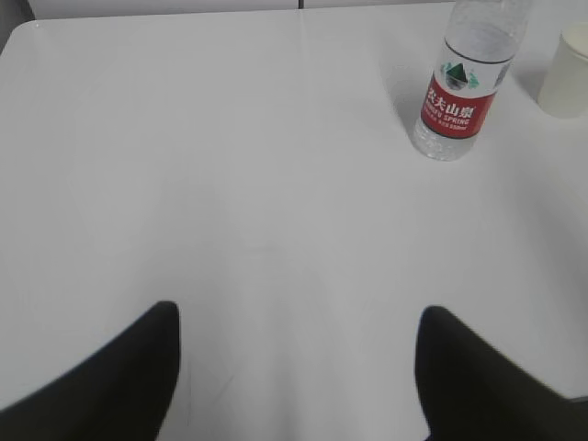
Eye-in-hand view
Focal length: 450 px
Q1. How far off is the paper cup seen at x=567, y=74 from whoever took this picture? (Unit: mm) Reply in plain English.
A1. Approximately 462mm.

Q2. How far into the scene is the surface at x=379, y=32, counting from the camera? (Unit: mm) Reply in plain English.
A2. It's about 621mm away.

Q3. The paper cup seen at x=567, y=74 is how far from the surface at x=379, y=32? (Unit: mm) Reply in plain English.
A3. Around 248mm.

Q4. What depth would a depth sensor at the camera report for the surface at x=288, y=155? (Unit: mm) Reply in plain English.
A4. Roughly 470mm.

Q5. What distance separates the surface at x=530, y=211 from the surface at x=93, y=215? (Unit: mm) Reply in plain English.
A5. It's about 403mm.

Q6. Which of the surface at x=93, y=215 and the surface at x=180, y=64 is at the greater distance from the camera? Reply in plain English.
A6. The surface at x=180, y=64, I'd say.

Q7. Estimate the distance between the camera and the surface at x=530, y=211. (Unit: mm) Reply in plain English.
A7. Looks like 417mm.

